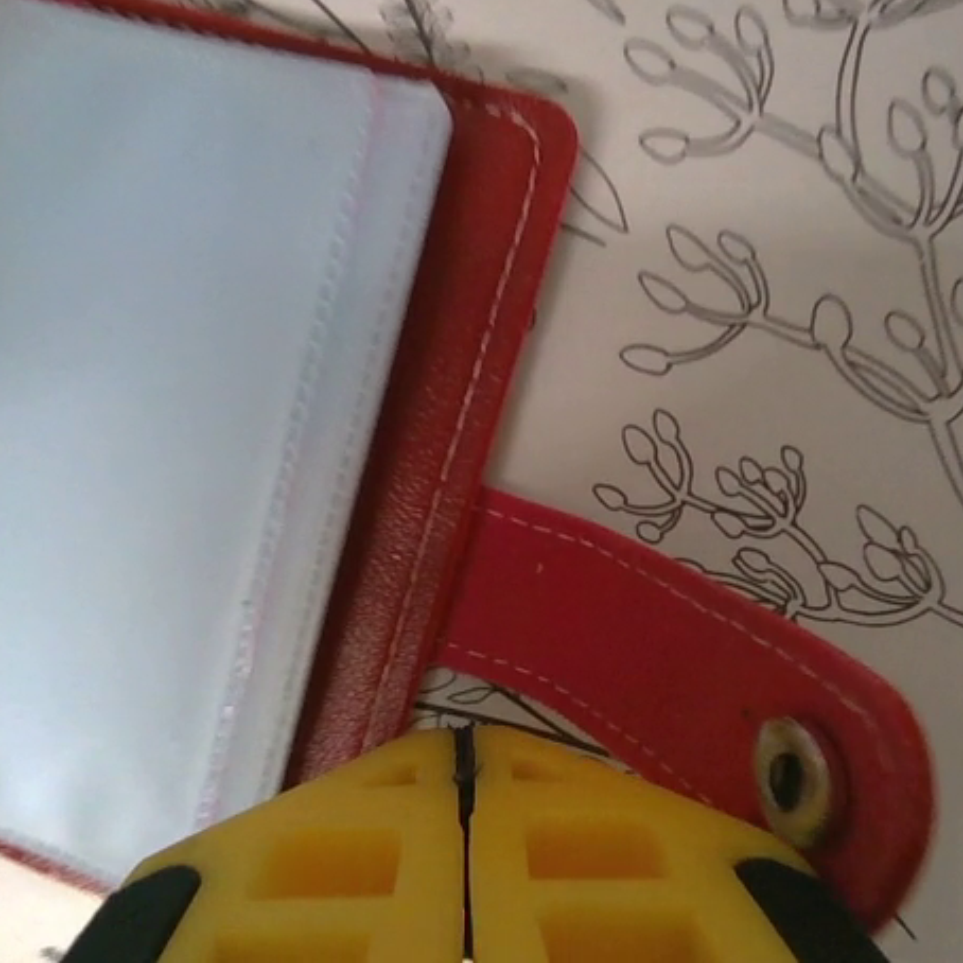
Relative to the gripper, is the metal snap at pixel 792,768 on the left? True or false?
False.
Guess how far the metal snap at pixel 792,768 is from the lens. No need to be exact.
8 cm.
